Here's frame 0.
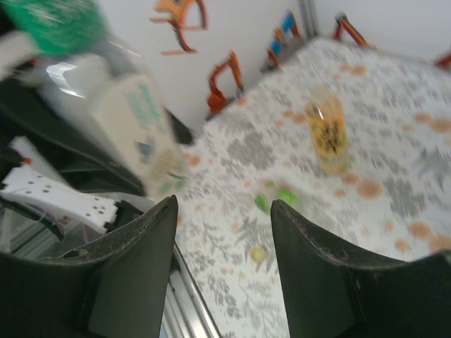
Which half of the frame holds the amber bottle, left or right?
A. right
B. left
A
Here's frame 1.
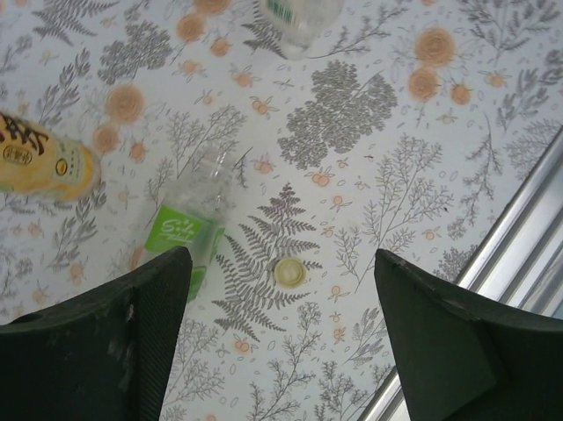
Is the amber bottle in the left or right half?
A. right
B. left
B
